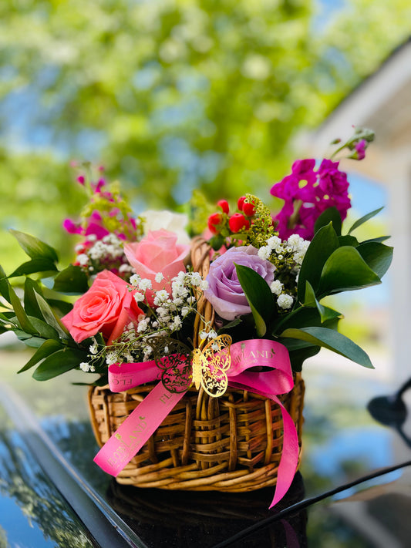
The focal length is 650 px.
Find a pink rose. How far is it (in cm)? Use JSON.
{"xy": [102, 309], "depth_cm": 62.1}
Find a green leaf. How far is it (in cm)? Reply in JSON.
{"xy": [331, 343], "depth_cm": 54.8}
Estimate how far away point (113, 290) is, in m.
0.63
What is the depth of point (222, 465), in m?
0.63
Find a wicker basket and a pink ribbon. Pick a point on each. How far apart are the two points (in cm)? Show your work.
Wicker basket: pixel (202, 430), depth ≈ 61.9 cm
Pink ribbon: pixel (168, 401), depth ≈ 60.8 cm
Difference in the image plane ≈ 4.4 cm
Depth difference = 61.9 - 60.8 = 1.1 cm
Total distance = √(difference in the image plane² + depth difference²) = √(4.4² + 1.1²) = 4.5 cm
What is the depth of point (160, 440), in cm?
63.3
